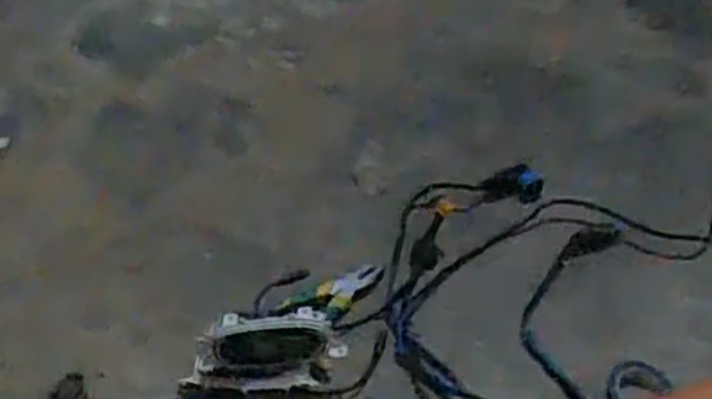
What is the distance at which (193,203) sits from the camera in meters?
1.124

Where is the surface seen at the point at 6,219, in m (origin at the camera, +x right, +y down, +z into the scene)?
(-0.440, 0.025, 1.078)

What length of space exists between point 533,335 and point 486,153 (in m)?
0.267

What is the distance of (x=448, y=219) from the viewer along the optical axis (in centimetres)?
110.7

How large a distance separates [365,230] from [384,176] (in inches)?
3.52

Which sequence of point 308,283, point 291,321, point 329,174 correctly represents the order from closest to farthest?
point 291,321
point 308,283
point 329,174

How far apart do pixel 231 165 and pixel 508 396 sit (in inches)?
16.97

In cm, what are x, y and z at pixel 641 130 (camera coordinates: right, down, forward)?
(39.2, -9.6, 123.0)

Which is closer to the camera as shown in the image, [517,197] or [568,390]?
[568,390]

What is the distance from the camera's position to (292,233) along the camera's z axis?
1.170 metres

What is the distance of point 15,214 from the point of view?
1.078 m

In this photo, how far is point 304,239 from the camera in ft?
3.861

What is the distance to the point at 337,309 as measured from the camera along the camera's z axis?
1.006m

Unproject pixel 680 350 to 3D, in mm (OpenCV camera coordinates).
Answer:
(355, 166, 985)

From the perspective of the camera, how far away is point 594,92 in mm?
1134

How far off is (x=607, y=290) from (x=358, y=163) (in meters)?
0.339

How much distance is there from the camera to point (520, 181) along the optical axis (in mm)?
1155

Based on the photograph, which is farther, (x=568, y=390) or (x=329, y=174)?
(x=329, y=174)

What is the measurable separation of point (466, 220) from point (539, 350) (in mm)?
209

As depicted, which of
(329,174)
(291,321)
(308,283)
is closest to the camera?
(291,321)

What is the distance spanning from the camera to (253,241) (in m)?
1.171

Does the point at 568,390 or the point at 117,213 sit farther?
the point at 117,213

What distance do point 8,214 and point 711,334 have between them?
841mm
